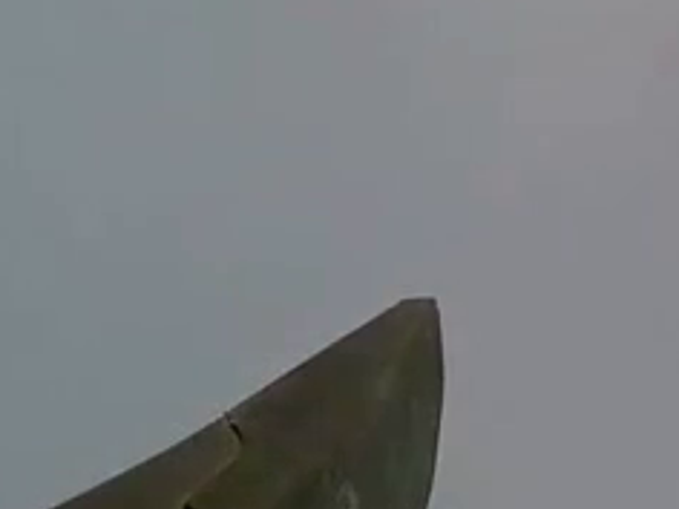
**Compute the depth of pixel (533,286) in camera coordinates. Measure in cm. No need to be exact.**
It's 26 centimetres away.

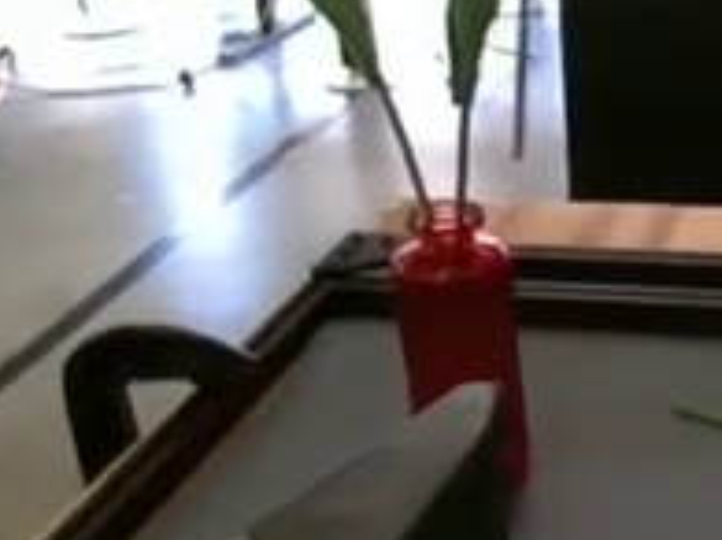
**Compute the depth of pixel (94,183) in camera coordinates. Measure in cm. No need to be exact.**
It's 377 centimetres away.

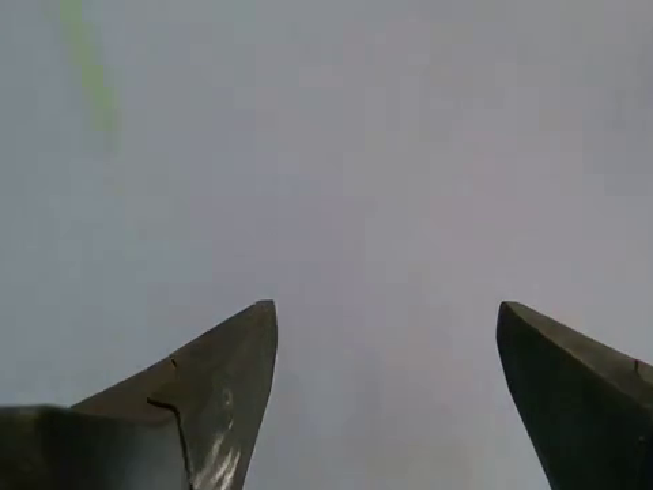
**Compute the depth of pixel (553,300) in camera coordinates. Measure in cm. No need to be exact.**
It's 22 centimetres away.

